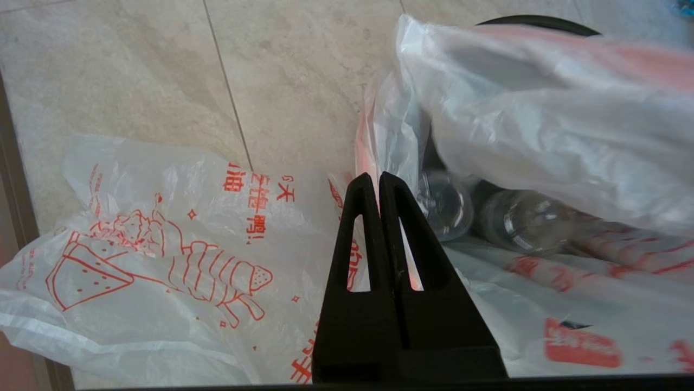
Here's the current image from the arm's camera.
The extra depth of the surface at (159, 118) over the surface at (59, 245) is 11.4 cm.
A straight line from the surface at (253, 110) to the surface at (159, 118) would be 13.7 cm long.
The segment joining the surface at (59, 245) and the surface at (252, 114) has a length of 29.3 cm.
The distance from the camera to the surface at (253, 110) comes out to 53.8 cm.
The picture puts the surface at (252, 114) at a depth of 53.7 cm.
